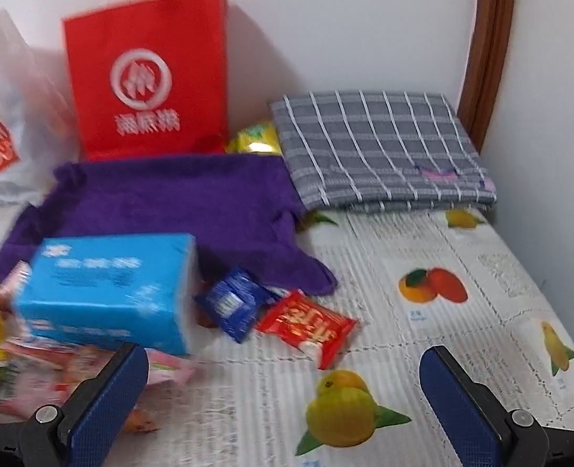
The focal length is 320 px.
[request] Between the point at (515, 183) and the point at (221, 293), what's closest to the camera? Reply in plain English.
[reply] The point at (221, 293), it seems.
[request] Does the point at (305, 311) lie beyond 0.15 m of the camera?
[reply] Yes
[request] Of the two, the point at (174, 50) and the fruit-print tablecloth seen at (462, 333), which one is farther back? Reply in plain English.
[reply] The point at (174, 50) lies farther out.
